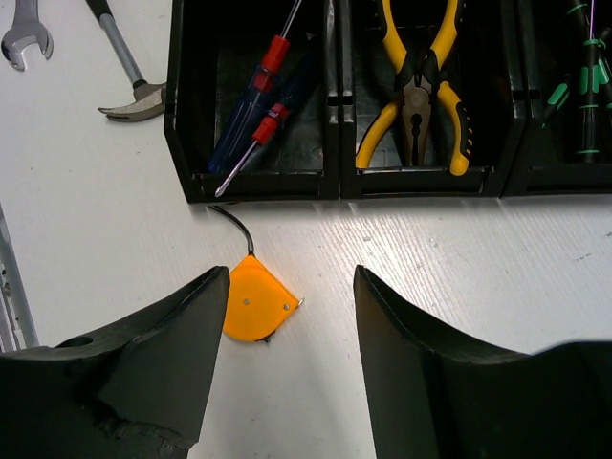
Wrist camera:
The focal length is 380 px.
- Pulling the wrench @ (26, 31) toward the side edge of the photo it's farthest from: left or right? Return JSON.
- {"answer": "right"}
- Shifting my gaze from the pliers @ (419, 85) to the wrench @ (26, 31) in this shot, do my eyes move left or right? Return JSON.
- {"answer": "left"}
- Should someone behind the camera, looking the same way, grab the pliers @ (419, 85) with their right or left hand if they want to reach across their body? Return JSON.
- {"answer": "left"}
